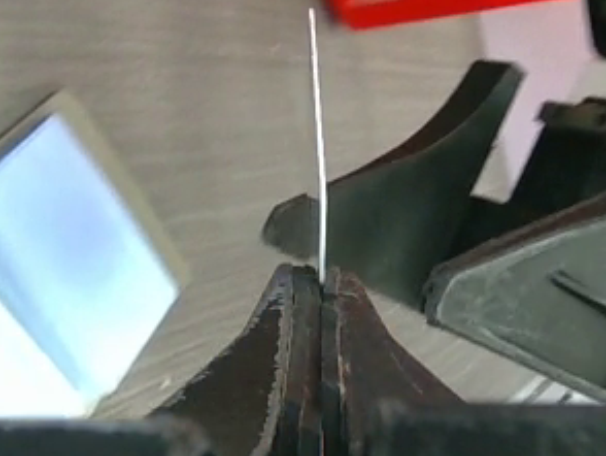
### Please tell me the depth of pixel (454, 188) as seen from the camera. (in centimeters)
Maybe 29.2 cm.

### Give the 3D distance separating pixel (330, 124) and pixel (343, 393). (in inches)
My estimate is 17.1 in.

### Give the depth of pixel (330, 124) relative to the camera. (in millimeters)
That's 515 mm.

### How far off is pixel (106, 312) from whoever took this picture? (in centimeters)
Estimated at 32.4 cm.

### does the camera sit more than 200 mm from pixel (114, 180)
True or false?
true

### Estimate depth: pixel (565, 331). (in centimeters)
It's about 20.9 cm away.

